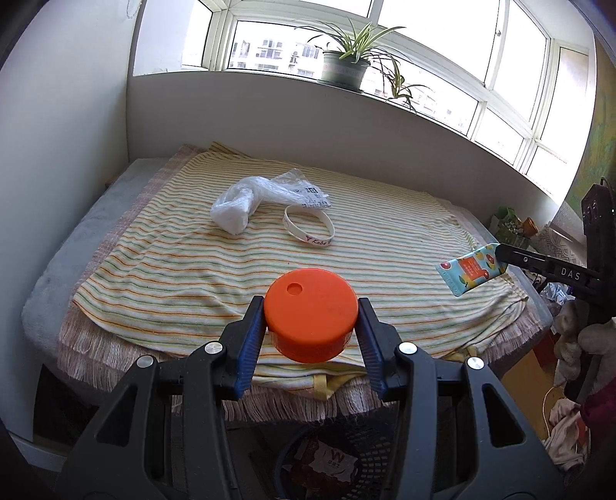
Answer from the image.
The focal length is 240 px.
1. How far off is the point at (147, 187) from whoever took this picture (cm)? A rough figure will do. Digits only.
31
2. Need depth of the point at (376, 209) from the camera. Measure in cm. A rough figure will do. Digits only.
40
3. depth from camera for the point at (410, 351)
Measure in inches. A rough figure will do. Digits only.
3
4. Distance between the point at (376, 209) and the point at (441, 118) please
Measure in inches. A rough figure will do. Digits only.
52
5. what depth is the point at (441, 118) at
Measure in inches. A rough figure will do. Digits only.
48
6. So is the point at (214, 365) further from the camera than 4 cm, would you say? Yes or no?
Yes.
